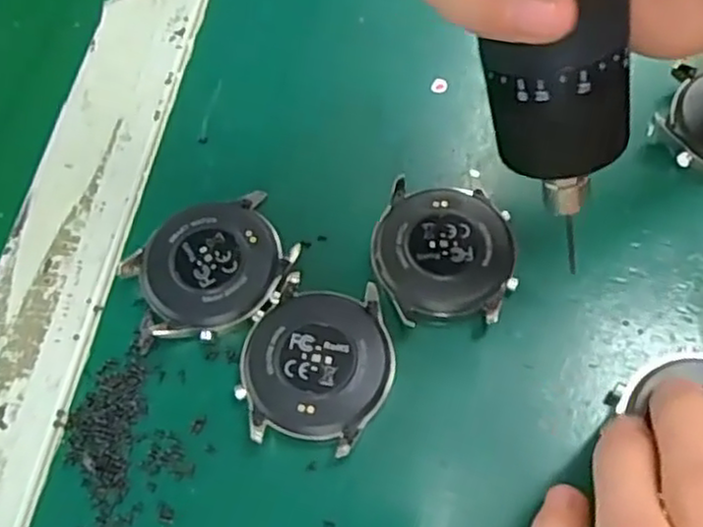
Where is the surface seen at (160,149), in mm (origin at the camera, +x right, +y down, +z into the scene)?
(-70, -42, 261)

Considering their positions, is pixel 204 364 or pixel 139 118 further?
pixel 139 118

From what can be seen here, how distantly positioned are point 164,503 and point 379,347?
77 mm

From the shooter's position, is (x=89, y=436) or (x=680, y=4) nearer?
(x=680, y=4)

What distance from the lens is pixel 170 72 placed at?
0.276m

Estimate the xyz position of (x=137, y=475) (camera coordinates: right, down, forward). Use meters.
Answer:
(-0.063, 0.063, 0.209)

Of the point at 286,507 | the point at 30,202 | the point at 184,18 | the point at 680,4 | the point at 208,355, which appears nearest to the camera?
the point at 680,4

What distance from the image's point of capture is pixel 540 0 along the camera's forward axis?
0.456 ft

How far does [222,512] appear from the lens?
0.665ft

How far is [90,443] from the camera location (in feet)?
0.698

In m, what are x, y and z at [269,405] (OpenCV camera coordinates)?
(-0.024, 0.042, 0.207)

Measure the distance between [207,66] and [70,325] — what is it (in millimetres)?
115

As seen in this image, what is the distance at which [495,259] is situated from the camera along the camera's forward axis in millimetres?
225

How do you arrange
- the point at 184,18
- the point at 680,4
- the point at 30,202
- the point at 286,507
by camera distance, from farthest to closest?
1. the point at 184,18
2. the point at 30,202
3. the point at 286,507
4. the point at 680,4

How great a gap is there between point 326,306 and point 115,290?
0.073 metres

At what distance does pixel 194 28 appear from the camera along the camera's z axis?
288 millimetres

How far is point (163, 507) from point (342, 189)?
119 millimetres

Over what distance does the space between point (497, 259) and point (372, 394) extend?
0.059m

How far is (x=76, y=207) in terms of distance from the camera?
0.250m

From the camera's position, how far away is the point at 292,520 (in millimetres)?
202

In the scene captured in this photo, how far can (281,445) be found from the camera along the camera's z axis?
0.211 metres

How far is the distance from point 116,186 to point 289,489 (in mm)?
124

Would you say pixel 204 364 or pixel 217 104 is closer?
pixel 204 364
